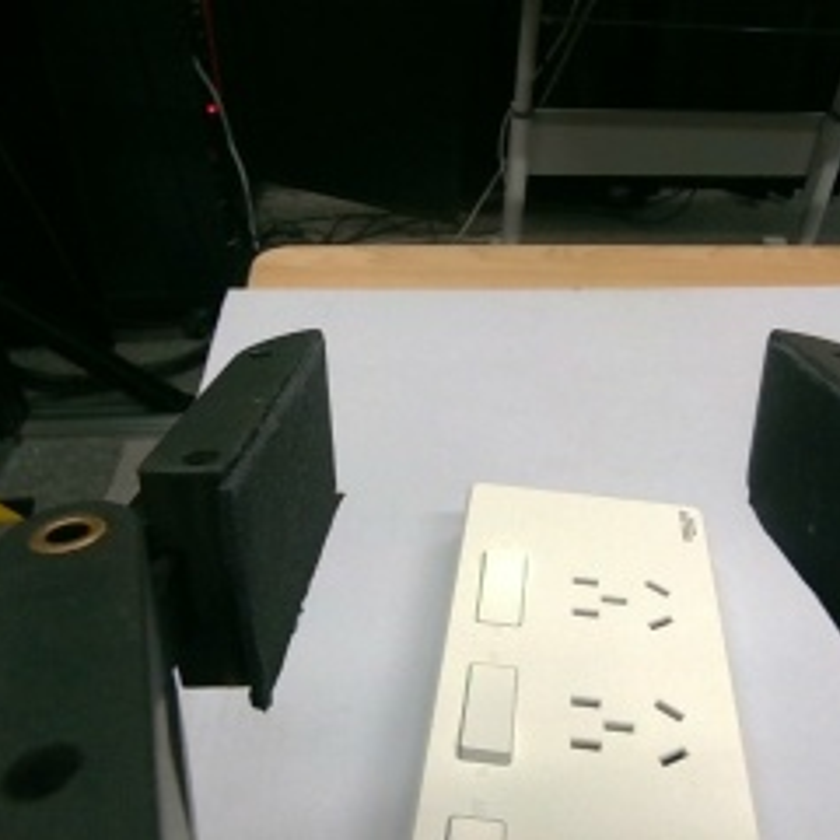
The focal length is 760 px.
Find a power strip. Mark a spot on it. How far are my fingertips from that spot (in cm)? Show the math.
Where the fingertips would meet: pixel (562, 463), depth: about 11.2 cm
Power strip: pixel (582, 743), depth: about 19.9 cm
Ahead = object depth - fingertip depth = 19.9 - 11.2 = 8.7 cm
Right of the fingertips: about 1.4 cm
Down from the fingertips: about 7.9 cm
Straight-line distance = sqrt(ahead^2 + right^2 + down^2) = sqrt(8.7^2 + 1.4^2 + 7.9^2) = 11.8 cm
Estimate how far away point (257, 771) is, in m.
0.209
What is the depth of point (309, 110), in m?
1.599
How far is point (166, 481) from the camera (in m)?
0.075
